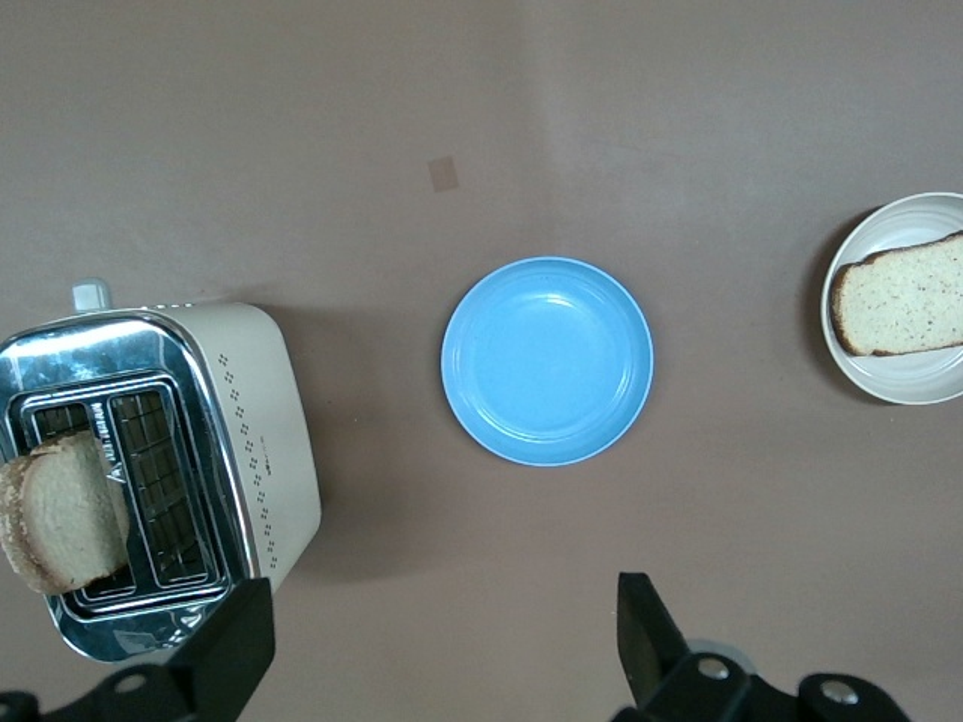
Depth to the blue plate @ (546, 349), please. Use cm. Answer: roughly 56.0 cm
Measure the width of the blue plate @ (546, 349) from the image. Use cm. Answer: roughly 19.8 cm
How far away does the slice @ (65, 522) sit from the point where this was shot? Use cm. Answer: roughly 37.9 cm
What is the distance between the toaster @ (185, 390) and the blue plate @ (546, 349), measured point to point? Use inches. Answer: roughly 12.3 in
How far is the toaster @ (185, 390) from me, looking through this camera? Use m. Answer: roughly 0.388 m
